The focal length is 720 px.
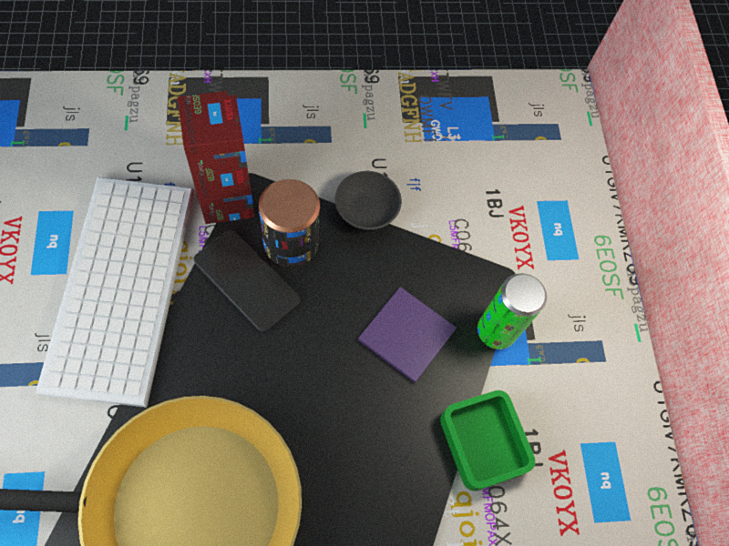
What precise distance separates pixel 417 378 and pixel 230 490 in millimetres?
262

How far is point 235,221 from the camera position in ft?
3.194

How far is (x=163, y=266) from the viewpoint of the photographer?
0.924 meters

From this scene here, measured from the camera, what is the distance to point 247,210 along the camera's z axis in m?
0.957

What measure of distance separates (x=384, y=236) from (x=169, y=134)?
1.123 feet

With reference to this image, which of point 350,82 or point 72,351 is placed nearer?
point 72,351

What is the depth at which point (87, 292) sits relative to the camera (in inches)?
35.45

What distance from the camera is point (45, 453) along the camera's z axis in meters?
0.839

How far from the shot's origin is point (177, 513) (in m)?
0.817

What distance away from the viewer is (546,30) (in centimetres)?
228.7

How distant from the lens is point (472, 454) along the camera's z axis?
86.8 cm

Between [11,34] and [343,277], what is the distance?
1718 mm

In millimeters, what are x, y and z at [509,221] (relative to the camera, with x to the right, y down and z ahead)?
(205, -72, 1007)

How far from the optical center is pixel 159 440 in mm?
847

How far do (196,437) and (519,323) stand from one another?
405mm

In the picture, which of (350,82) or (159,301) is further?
(350,82)

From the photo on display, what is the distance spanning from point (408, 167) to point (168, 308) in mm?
389

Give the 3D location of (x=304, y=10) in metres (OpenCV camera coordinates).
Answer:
(-0.188, -0.826, 2.248)

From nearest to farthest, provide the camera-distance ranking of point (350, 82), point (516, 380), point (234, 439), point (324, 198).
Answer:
1. point (234, 439)
2. point (516, 380)
3. point (324, 198)
4. point (350, 82)

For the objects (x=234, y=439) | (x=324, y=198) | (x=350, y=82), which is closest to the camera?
(x=234, y=439)

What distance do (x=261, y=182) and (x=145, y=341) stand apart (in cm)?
27.3

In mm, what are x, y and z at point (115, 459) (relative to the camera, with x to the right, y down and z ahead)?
(-284, 212, 814)
